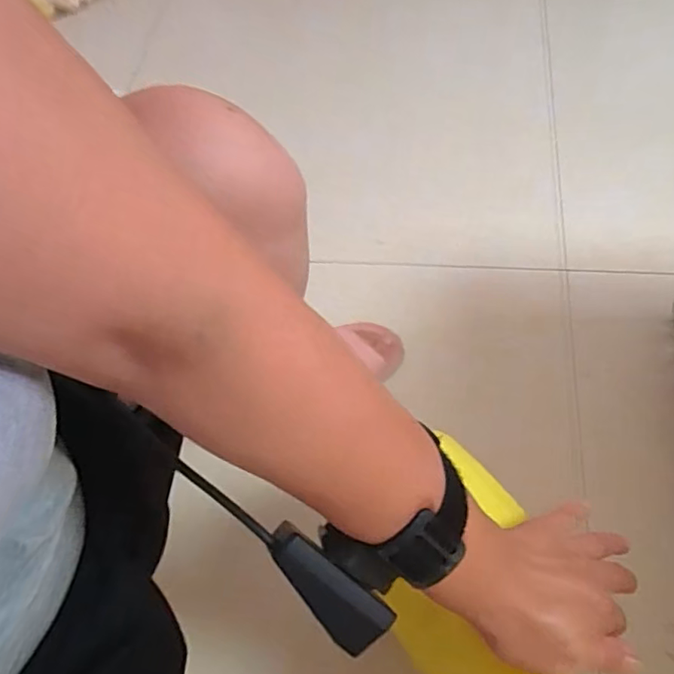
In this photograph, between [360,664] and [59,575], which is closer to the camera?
[59,575]

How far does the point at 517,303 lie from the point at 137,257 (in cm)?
66.3

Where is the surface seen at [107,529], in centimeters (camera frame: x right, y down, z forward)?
(-14.1, 12.3, 37.4)

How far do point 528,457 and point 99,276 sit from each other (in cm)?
60.8

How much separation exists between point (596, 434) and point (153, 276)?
632 mm

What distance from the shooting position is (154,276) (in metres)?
0.18

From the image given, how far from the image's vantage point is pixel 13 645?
0.32 m

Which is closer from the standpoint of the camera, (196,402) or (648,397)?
(196,402)

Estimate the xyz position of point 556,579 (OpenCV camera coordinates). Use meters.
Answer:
(0.127, 0.140, 0.301)

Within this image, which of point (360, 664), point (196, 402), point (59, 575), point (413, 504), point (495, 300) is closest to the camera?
point (196, 402)

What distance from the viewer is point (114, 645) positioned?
360 mm

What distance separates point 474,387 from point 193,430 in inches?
21.56

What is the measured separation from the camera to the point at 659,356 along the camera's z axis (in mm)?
688

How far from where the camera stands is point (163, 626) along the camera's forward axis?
37.2cm

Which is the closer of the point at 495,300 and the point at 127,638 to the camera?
the point at 127,638

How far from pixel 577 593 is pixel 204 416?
9.37 inches

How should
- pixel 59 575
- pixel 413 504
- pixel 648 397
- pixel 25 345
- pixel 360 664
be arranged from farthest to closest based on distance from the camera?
pixel 648 397, pixel 360 664, pixel 59 575, pixel 413 504, pixel 25 345

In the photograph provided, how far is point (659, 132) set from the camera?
1.06m

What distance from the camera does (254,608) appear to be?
0.60 metres

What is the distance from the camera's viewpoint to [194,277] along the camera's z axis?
18.8 centimetres

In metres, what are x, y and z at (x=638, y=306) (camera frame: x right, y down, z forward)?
(0.423, -0.041, 0.722)

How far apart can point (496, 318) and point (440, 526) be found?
545 mm

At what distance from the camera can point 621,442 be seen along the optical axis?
0.65m
